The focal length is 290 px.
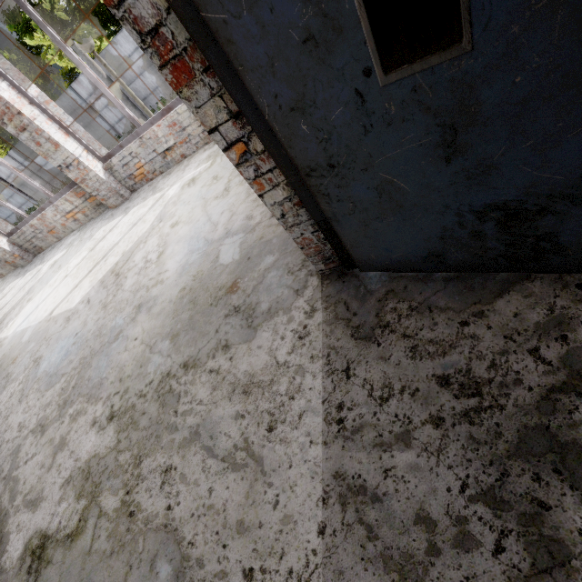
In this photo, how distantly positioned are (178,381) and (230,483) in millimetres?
953

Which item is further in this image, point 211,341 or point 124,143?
point 124,143

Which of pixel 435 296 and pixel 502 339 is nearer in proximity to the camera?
pixel 502 339

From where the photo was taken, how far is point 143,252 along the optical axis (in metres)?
4.18

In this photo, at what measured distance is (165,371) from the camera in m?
2.48

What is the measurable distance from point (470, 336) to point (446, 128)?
94cm

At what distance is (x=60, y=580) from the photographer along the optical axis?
6.27 feet

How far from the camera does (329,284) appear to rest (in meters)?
2.04

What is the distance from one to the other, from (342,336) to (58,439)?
2969mm

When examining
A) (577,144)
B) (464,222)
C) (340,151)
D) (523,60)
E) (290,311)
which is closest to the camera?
(523,60)

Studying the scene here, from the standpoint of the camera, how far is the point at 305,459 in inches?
59.3

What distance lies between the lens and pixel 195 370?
7.54ft

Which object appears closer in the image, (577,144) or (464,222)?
(577,144)

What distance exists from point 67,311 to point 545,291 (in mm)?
5641

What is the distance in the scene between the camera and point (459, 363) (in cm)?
137

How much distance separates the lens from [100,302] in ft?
13.2

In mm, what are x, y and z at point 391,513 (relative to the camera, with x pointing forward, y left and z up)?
(1212, -418, -926)

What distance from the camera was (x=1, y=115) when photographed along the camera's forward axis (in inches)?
192

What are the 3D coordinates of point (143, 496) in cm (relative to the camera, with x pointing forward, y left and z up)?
(192, 97, -136)

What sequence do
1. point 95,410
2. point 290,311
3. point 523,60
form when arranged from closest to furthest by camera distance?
1. point 523,60
2. point 290,311
3. point 95,410

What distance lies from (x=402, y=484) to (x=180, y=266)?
2949 mm

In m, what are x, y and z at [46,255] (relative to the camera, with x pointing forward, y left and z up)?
(7.59, 6.37, 0.94)

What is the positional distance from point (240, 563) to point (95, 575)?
3.70ft
